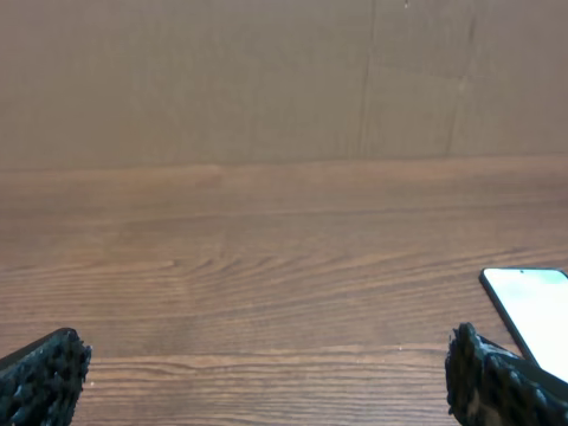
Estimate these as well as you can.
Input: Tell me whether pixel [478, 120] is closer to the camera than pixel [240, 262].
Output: no
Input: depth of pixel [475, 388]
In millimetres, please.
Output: 87
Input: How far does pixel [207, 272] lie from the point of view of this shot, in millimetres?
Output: 383
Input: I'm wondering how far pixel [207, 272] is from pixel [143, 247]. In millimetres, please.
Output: 90
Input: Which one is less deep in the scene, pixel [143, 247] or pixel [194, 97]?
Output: pixel [143, 247]
